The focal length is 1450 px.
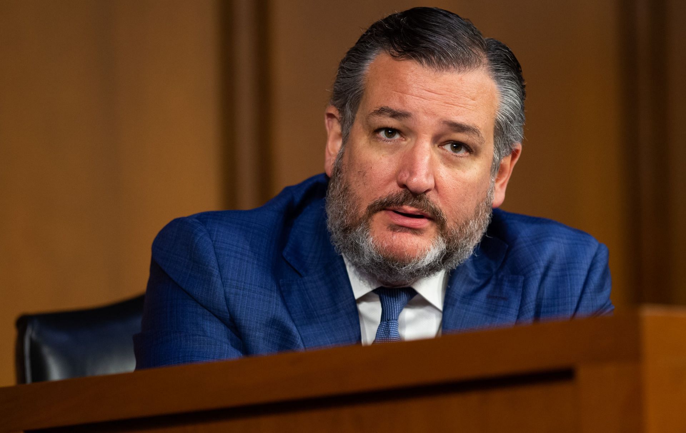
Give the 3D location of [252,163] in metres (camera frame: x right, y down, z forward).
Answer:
(-0.37, -0.22, 5.93)

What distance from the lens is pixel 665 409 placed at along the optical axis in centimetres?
104

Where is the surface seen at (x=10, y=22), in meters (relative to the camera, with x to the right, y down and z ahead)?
(-1.28, -0.74, 5.56)

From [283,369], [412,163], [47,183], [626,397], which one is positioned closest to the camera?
[626,397]

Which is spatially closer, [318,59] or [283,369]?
[283,369]

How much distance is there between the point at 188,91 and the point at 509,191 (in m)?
1.36

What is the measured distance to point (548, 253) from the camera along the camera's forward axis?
11.0 feet

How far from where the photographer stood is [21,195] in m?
5.53

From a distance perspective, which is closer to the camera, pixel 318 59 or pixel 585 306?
pixel 585 306

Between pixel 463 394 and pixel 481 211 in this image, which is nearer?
pixel 463 394

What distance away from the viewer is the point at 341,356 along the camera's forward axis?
4.15 ft

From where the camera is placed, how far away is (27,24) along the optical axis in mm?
5621

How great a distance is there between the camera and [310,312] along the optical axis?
295 cm

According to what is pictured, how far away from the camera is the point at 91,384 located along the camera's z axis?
1.54m

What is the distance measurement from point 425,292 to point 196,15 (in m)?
3.05

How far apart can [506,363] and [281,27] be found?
16.1 feet

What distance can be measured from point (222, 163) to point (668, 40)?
1845 mm

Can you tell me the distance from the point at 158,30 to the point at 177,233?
3050 millimetres

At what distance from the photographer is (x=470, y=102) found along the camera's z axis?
10.2 ft

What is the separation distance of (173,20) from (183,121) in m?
0.42

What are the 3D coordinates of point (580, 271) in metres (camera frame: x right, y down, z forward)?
(0.54, 0.13, 3.31)

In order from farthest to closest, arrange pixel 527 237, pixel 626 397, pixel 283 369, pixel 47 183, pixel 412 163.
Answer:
1. pixel 47 183
2. pixel 527 237
3. pixel 412 163
4. pixel 283 369
5. pixel 626 397

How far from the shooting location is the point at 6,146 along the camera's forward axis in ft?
18.0
